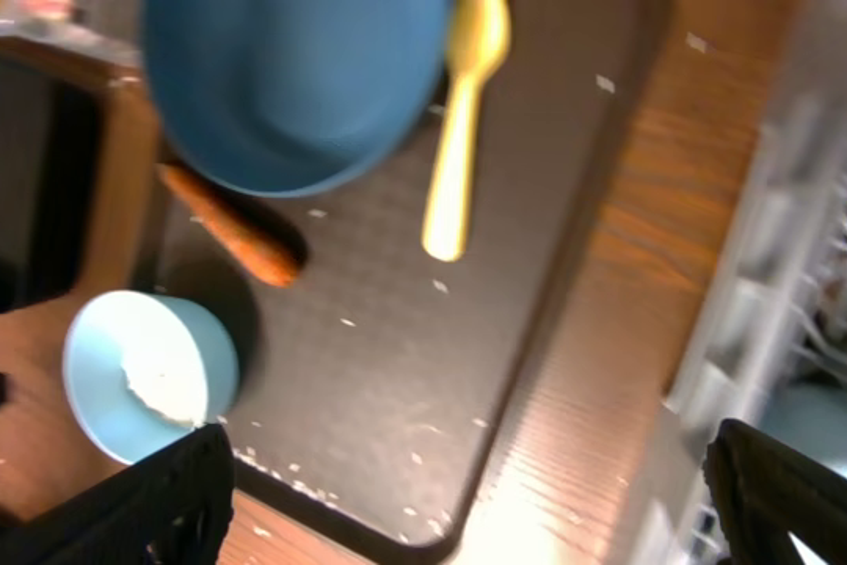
Depth to the spoon at x=491, y=41, please. Answer: ~0.293 metres
Which direction and how far sideways to align the fingertips with the light blue bowl at x=129, y=322? Answer: left 0.236 metres
Vertically, in the tool's frame, how far is it from the tool tip's line to the large dark blue bowl at x=294, y=80? Answer: up 0.052 metres
the move, not forward, that aims the claw at the spoon at x=491, y=41? Answer: right 0.016 metres and up 0.075 metres
how far r the fingers from the brown tray at x=388, y=347 Answer: ~0.245 metres
The large dark blue bowl at x=294, y=80 right of the gripper? Answer: no
